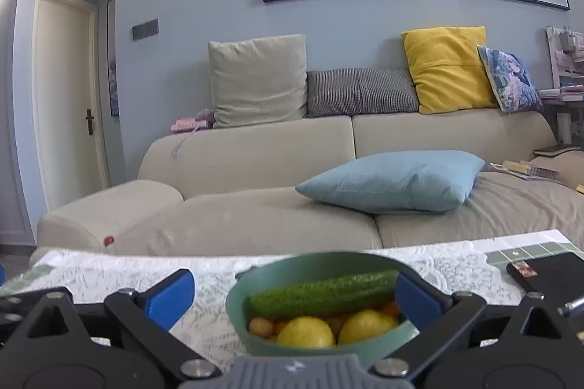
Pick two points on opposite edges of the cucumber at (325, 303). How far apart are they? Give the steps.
True span: about 3.7 cm
Opposite edges: (322, 280), (328, 317)
Span in pixels = sqrt((328 - 322)^2 + (317 - 280)^2) = 37 px
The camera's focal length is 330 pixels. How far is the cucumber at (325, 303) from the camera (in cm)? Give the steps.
Depth = focal length * true span / span in pixels = 330 * 3.7 / 37 = 33.0 cm
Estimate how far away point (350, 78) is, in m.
1.379
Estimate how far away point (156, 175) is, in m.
1.416
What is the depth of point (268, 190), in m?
1.196
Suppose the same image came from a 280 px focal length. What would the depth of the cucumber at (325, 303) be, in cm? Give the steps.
Depth = focal length * true span / span in pixels = 280 * 3.7 / 37 = 28.0 cm
